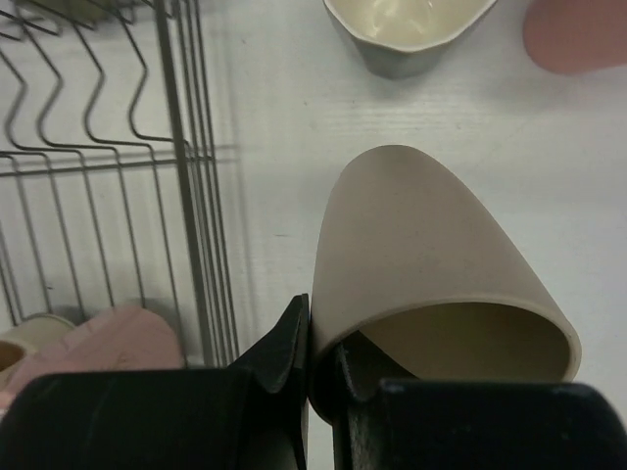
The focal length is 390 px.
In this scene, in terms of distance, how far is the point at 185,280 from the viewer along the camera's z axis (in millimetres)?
330

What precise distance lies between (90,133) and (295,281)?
0.208m

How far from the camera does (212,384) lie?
3.3 cm

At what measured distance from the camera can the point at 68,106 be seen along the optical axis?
312mm

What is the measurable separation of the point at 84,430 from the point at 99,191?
344 millimetres

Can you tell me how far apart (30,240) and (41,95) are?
5.02 inches

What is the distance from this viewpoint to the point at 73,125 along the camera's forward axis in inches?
12.40

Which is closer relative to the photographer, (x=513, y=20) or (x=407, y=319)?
(x=407, y=319)

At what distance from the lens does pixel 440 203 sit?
0.415 ft

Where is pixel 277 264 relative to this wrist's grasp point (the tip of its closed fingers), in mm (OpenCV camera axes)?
(-34, 1, 166)

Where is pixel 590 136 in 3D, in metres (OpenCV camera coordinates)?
(0.185, -0.072, 0.261)

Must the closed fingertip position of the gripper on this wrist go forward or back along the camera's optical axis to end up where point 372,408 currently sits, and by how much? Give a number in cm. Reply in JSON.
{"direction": "back", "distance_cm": 10.7}

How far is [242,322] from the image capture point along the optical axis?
1.088ft

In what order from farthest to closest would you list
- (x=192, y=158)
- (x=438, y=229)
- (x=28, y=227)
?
(x=28, y=227) > (x=192, y=158) > (x=438, y=229)

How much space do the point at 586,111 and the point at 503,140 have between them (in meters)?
0.056

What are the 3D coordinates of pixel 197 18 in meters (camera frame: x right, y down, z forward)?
(-0.091, -0.164, 0.281)

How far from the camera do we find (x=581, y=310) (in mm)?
288

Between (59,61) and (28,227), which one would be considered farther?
(28,227)

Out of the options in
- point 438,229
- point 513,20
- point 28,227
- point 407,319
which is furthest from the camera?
point 28,227

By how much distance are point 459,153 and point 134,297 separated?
0.973 feet

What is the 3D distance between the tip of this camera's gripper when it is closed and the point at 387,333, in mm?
34

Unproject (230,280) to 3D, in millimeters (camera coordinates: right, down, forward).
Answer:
(-76, 33, 324)

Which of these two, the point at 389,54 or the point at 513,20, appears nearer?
the point at 389,54

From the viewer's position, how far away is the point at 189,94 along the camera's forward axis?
0.294 metres

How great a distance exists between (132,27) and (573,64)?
0.305 meters

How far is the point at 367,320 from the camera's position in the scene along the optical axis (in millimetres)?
90

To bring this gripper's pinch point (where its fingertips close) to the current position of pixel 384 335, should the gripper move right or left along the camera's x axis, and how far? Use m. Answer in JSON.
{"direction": "right", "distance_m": 0.026}
